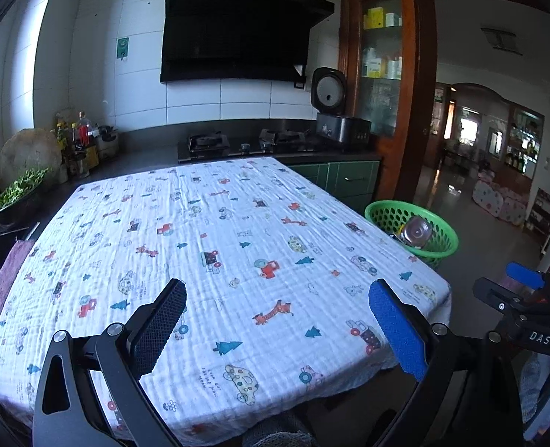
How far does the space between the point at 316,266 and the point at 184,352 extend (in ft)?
0.734

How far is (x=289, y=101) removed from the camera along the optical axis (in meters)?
1.361

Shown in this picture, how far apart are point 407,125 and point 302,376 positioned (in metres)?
1.288

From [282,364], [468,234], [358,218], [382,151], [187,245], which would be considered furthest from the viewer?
[468,234]

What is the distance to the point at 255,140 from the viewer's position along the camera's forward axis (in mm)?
1262

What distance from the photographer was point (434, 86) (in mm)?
944

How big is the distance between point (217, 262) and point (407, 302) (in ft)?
0.953

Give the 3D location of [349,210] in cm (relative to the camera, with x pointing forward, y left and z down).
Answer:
(51.4, -17.6, -3.1)

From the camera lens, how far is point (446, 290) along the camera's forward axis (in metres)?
0.284

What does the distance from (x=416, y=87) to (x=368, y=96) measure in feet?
1.306

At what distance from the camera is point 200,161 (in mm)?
852

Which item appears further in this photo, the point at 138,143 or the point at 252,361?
the point at 138,143

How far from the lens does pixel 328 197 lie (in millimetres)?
570

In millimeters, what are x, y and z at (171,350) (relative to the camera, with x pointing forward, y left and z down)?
(204, 114, 140)

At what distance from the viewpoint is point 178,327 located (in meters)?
0.231

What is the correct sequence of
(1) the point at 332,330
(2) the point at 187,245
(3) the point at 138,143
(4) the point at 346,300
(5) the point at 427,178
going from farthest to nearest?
(5) the point at 427,178 → (3) the point at 138,143 → (2) the point at 187,245 → (4) the point at 346,300 → (1) the point at 332,330

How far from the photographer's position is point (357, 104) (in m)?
1.350

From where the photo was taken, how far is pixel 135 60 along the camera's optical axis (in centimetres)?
83.8

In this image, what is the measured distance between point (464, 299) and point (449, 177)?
3.964 metres

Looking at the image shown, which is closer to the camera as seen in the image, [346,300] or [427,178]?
[346,300]

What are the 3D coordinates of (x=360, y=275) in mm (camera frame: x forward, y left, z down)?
(323, -129, 80)

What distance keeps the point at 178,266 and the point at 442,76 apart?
577.9 cm

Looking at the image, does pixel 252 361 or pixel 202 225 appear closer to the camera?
pixel 252 361
